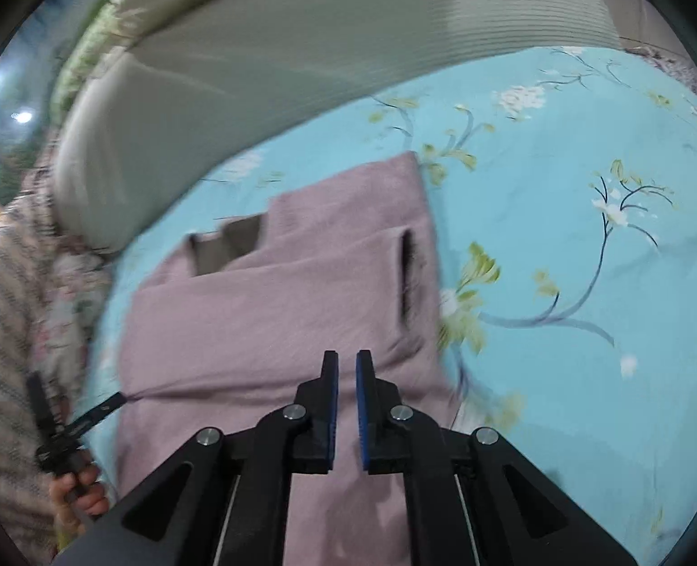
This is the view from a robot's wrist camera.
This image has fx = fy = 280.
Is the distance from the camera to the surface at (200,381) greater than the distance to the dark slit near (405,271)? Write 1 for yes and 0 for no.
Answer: 1
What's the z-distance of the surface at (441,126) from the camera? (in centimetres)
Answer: Seen from the camera, the surface at (441,126) lies at a depth of 24.7 cm.
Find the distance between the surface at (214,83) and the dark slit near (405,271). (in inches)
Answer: A straight line from the surface at (214,83) to the dark slit near (405,271) would be 15.1 in long.
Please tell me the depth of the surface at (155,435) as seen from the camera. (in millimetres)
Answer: Along the camera's viewing axis, the surface at (155,435) is 219 mm out.
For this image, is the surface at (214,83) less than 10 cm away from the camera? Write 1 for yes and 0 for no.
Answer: 0
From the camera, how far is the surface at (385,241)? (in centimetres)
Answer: In camera coordinates, the surface at (385,241) has a depth of 19.9 cm.
